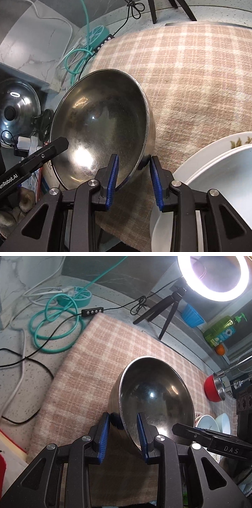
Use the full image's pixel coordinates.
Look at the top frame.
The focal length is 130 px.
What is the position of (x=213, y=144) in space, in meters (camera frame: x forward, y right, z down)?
(0.103, 0.084, 0.019)

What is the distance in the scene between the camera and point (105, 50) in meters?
0.276

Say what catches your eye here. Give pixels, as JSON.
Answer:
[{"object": "glass pot lid", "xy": [12, 106]}]

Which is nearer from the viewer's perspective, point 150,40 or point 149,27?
point 150,40

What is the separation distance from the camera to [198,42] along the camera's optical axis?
0.153 m

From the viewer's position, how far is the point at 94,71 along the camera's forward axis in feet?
0.473

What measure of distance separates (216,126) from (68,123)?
0.199 m

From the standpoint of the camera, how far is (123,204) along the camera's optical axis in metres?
0.174

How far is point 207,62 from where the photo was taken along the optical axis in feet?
0.462

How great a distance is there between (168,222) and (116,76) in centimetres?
16.2

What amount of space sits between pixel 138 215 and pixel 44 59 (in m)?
0.545

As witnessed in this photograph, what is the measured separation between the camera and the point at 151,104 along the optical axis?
0.589 feet

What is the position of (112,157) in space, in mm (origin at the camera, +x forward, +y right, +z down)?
(113, -12, 28)

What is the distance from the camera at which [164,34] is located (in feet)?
0.638

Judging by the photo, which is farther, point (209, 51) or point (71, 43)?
point (71, 43)

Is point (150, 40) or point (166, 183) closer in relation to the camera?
point (166, 183)

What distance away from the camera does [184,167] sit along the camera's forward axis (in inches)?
4.54

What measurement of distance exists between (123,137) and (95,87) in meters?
0.073
